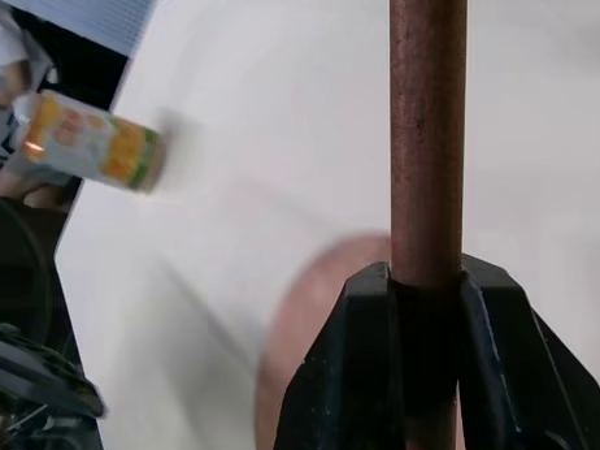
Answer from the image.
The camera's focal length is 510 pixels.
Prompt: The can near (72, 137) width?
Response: The physical width of the can near (72, 137) comes out to 6.4 cm.

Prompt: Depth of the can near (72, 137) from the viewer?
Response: Along the camera's viewing axis, the can near (72, 137) is 44.1 cm out.

